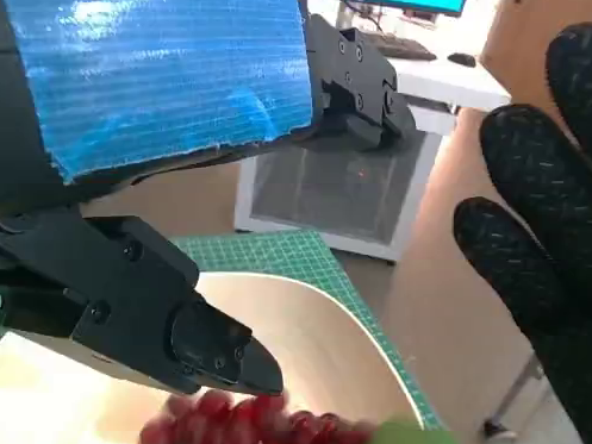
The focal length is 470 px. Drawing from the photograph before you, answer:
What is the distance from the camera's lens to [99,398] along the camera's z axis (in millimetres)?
289

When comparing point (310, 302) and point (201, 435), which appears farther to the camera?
point (310, 302)

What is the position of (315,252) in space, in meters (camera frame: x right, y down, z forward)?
(0.020, 0.032, 0.484)

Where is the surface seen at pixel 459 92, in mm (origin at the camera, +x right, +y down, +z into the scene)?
(419, -333, 1179)

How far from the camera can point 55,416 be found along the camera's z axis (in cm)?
27.0

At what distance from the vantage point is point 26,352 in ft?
0.872

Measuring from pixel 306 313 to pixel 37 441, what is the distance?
0.180m

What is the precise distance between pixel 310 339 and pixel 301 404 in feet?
0.152

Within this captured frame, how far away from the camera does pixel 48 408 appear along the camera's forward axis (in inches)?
10.53

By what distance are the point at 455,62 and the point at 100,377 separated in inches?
54.45

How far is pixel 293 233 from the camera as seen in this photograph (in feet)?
1.675

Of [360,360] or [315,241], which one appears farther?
[315,241]

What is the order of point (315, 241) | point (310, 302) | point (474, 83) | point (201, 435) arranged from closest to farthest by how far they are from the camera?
point (201, 435) < point (310, 302) < point (315, 241) < point (474, 83)

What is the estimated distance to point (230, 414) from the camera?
249mm

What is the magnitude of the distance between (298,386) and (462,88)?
1.053m

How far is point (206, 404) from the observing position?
0.247 m

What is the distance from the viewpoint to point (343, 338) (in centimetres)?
32.9

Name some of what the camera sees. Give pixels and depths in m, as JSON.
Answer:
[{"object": "grapes", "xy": [255, 443], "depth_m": 0.242}]
